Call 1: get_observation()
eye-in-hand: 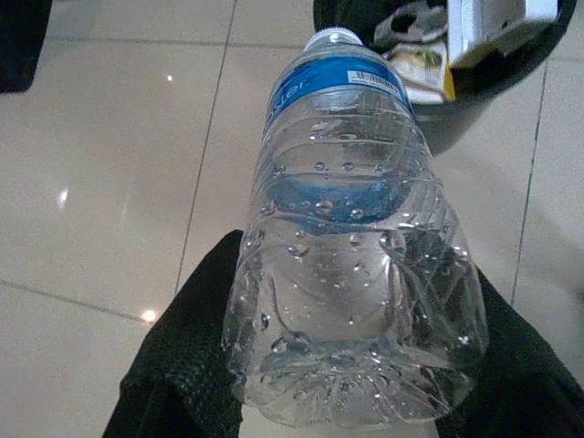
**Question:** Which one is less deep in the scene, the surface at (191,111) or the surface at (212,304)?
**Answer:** The surface at (212,304) is nearer.

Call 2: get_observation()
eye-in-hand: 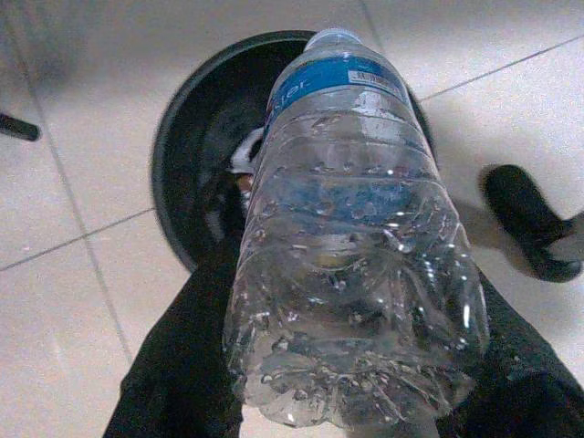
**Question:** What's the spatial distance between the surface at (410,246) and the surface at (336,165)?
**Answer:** Roughly 2.8 cm in a straight line.

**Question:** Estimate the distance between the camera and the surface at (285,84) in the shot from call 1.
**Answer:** 13.4 cm or so.

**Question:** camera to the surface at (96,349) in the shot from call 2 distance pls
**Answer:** Estimated at 60.1 cm.

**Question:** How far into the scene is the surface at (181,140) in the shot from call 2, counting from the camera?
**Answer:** That's 35.7 cm.

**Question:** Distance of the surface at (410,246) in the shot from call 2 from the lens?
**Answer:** I'd estimate 6.9 cm.

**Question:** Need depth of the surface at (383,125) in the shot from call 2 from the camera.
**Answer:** The camera is 10.1 cm from the surface at (383,125) in the shot from call 2.

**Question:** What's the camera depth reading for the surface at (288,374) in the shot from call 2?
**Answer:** Maybe 6.6 cm.

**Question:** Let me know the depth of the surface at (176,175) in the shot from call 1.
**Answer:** Somewhere near 71.5 cm.

